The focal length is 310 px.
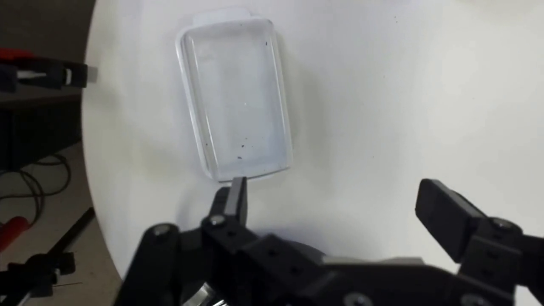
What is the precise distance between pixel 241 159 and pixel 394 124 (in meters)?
0.20

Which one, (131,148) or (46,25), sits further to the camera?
(46,25)

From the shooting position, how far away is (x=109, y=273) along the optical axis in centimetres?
116.3

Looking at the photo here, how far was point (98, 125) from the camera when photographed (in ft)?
1.09

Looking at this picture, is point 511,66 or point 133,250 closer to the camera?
point 133,250

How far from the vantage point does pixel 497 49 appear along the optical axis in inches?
15.70

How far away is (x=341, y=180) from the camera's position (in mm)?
400

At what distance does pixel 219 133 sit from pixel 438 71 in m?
0.28

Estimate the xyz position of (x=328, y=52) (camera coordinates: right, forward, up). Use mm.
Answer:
(64, 363, 119)

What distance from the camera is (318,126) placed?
37.9 centimetres

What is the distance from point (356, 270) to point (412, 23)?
366 millimetres

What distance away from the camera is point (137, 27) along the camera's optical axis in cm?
32.0

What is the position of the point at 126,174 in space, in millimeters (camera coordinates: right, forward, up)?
(-164, 350, -22)

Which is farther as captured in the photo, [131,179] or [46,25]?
[46,25]

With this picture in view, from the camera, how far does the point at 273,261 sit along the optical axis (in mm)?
89

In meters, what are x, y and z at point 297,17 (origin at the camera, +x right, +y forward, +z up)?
(0.027, 0.348, 0.153)

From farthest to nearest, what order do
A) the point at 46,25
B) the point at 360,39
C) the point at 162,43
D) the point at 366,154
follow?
the point at 46,25, the point at 366,154, the point at 360,39, the point at 162,43

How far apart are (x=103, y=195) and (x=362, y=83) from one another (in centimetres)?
32.8

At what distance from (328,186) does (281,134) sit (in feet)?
0.30

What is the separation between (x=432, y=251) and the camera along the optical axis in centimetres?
44.3

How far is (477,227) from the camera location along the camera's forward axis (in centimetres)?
11.4

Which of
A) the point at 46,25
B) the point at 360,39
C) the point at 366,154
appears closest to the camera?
the point at 360,39

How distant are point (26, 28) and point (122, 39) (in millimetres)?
910
